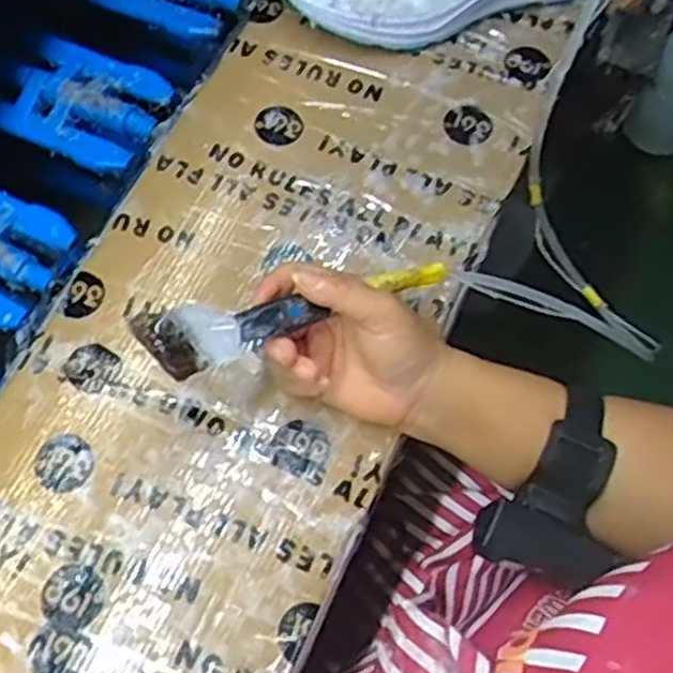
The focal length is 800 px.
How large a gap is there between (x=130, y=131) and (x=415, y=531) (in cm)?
38.2

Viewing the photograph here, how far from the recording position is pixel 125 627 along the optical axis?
17.53 inches

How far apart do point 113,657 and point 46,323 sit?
20.6 cm

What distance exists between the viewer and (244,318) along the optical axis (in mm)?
426

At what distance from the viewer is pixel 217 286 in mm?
522

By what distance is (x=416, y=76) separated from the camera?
59.6 centimetres

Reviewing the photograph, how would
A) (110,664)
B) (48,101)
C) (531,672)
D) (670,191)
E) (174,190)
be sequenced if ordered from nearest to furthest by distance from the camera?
(531,672), (110,664), (174,190), (48,101), (670,191)

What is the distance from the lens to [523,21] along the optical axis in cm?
62.4

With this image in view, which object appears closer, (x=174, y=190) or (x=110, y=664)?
(x=110, y=664)

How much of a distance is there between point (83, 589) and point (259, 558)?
3.93 inches

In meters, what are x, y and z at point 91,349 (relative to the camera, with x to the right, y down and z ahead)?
(-0.154, 0.008, 0.500)

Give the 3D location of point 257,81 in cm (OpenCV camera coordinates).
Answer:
(-5.8, -18.9, 58.4)

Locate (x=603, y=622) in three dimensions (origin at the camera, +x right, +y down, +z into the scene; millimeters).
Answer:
(96, 102, 298)

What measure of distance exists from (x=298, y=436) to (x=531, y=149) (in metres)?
0.267

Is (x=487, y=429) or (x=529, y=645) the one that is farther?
(x=487, y=429)

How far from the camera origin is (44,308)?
20.44 inches

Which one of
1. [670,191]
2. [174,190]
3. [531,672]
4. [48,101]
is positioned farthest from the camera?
[670,191]

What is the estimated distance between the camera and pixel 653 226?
114.0 cm

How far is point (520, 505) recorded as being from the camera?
46.6 cm

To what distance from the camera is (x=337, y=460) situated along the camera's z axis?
0.485m

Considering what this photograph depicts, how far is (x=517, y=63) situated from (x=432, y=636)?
16.24 inches

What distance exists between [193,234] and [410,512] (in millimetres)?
284
